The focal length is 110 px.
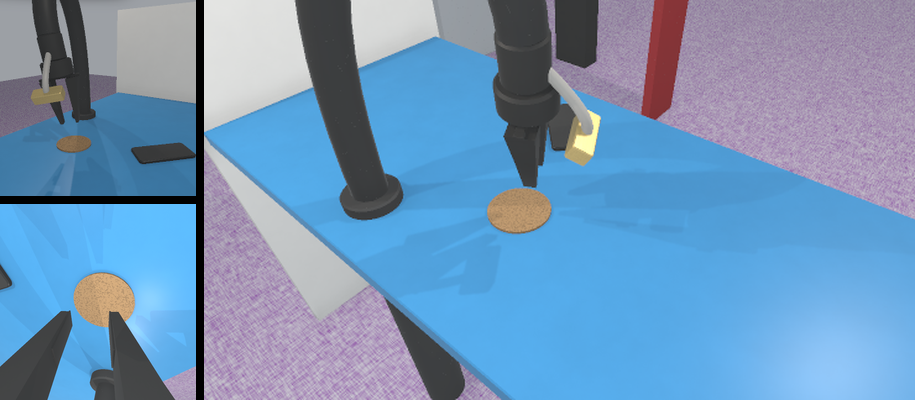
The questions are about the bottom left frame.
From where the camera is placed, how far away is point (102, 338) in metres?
0.22

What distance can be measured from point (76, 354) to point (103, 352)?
68 mm

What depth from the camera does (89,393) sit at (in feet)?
1.17

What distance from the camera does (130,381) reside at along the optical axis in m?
0.04

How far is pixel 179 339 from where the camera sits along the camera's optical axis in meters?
0.18

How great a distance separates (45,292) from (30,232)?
0.09 metres

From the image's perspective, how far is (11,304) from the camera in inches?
8.83

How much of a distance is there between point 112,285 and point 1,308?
0.773ft

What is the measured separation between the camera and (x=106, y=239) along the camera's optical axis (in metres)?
0.13

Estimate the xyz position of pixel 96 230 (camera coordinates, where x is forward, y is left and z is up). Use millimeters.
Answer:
(131, 1, 83)

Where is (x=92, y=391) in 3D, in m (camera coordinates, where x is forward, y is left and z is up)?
(0.348, 0.017, -0.276)

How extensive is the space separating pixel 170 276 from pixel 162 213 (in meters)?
0.07

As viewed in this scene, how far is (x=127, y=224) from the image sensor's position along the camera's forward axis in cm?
12.2

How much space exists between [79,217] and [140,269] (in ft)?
0.31

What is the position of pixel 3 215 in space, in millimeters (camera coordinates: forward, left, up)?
(145, 119, 109)

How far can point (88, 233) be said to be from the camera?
134 mm

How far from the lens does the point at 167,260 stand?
0.13m
